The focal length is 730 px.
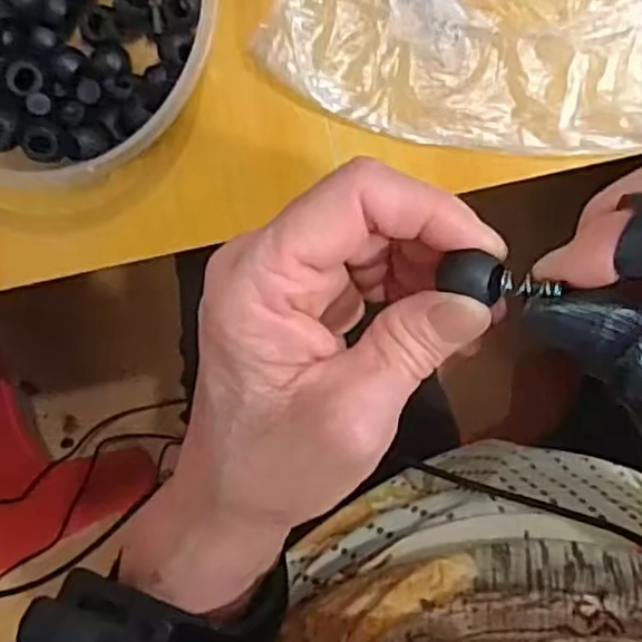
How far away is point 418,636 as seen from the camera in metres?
0.261

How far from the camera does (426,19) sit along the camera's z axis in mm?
305

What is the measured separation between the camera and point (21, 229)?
0.344 metres

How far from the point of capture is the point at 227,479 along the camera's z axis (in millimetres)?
196

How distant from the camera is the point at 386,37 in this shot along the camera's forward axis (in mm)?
308

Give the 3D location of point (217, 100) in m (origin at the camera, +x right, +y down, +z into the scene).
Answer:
(-0.044, -0.097, 0.327)

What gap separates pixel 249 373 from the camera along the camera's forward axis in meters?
0.187

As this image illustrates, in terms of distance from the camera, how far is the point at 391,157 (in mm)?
316

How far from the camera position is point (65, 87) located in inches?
12.39

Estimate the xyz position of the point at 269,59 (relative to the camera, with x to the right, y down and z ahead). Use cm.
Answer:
(-2.1, -11.1, 31.2)

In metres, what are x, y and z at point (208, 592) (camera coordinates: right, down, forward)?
(-0.033, 0.082, 0.224)

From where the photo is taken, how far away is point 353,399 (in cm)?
18.2
